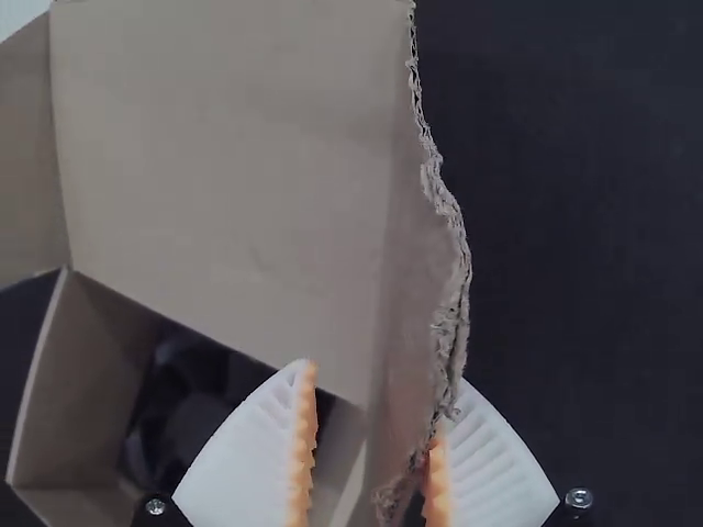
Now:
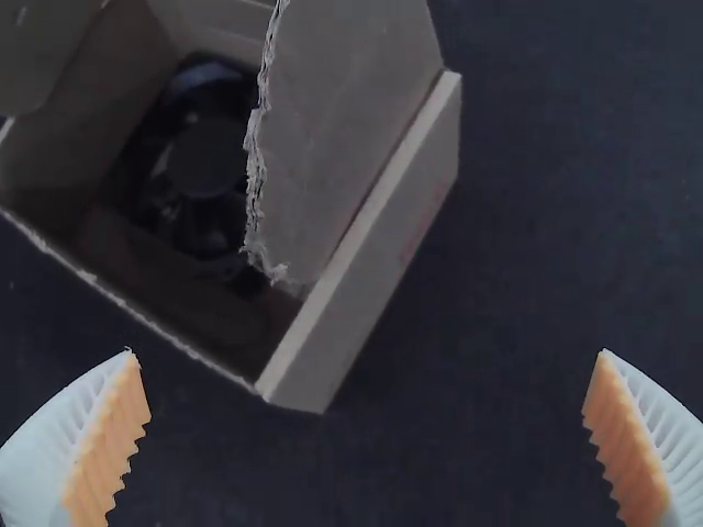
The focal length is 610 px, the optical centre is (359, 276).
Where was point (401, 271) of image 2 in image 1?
out of view
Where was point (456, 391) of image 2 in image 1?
out of view
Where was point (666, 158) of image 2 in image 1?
[665, 389]
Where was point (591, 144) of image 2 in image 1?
[578, 392]
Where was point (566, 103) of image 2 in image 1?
[551, 344]
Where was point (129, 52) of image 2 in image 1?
[99, 348]
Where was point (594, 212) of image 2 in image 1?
[576, 472]
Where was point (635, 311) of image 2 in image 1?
out of view
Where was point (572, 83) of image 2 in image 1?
[560, 314]
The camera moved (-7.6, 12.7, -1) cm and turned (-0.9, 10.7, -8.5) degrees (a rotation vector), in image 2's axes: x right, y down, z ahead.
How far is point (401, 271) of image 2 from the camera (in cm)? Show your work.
In image 1: out of view, so can't triangulate
Estimated depth ≈ 26.8 cm
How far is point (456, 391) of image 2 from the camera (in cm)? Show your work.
In image 1: out of view, so can't triangulate
Estimated depth ≈ 25.9 cm
